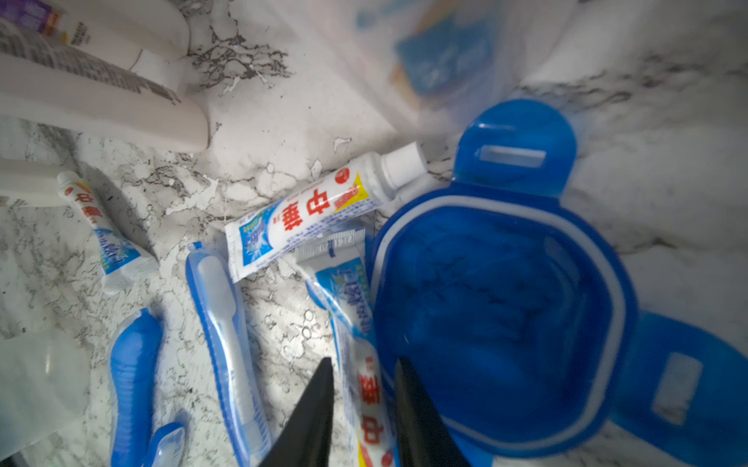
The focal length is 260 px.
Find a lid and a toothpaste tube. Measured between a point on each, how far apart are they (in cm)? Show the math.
Lid: pixel (403, 164), depth ≈ 9.1 cm
Toothpaste tube: pixel (354, 190), depth ≈ 9.4 cm
Difference in the image plane ≈ 1.9 cm
Depth difference = 9.4 − 9.1 = 0.3 cm
Total distance = √(difference in the image plane² + depth difference²) = √(1.9² + 0.3²) = 1.9 cm
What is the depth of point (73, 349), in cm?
21.1
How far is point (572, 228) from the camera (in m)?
0.08
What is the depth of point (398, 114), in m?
0.10
